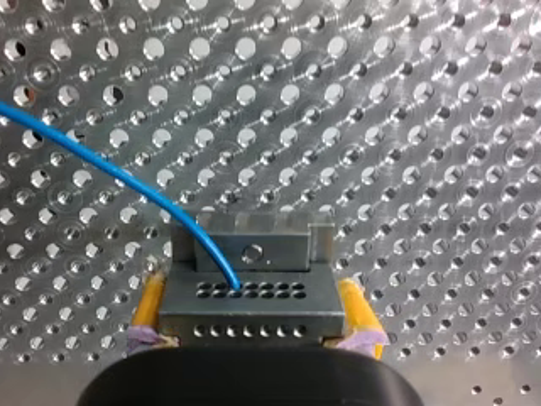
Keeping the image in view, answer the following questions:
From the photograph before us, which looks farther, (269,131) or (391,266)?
(391,266)

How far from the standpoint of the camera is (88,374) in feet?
0.960

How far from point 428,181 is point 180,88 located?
12.8 cm

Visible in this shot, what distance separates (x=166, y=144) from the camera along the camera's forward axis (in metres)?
0.239

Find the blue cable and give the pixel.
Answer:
(56, 139)

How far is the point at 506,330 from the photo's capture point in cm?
29.4

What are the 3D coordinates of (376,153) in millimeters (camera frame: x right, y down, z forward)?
(50, -24, 247)

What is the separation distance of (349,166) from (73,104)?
0.432ft

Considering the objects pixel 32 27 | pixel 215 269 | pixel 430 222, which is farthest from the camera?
pixel 430 222

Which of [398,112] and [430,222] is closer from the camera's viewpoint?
[398,112]

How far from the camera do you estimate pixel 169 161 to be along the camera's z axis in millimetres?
243

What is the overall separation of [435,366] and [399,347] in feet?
0.087

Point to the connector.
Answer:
[257,315]

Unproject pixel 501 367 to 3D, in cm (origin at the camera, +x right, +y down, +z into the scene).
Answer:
(13.6, 9.7, 30.5)

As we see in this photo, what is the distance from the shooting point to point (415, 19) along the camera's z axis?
0.733 feet

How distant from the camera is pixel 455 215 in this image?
0.263 meters

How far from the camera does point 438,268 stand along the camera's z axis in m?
0.275

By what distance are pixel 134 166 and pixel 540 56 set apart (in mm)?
190

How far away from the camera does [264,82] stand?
230 mm
